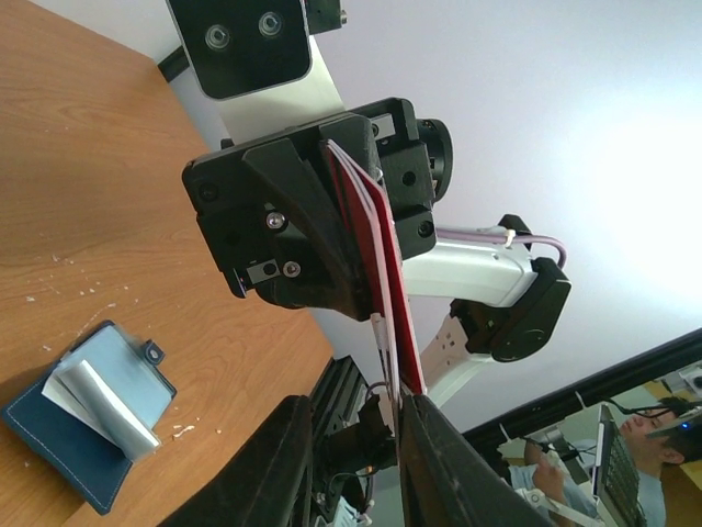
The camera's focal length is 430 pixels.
[request] Does the point at (468, 432) appear deeper in the image than the point at (197, 197)? (Y/N)
[reply] Y
[request] in the picture how much farther away the point at (569, 249) is than the point at (316, 423)
A rough figure will do. Tell me briefly.
[reply] 0.13 m more distance.
[request] How far is the point at (618, 299) from me, looking through this camera? A rough figure will do. Tell me briefly.
[reply] Close to 0.82 m.
[request] Tell me if the point at (173, 313) is farther away than the point at (319, 27). (Y/N)
[reply] Y
[request] Compute the norm of the vector from the point at (316, 423) to the point at (197, 197). A rough figure will do. Answer in a sentence.
[reply] They're about 0.59 m apart.
[request] Give the 3D distance separating the point at (319, 27) and the point at (569, 249). A rough figure will do. Tell me briefly.
[reply] About 0.79 m apart.
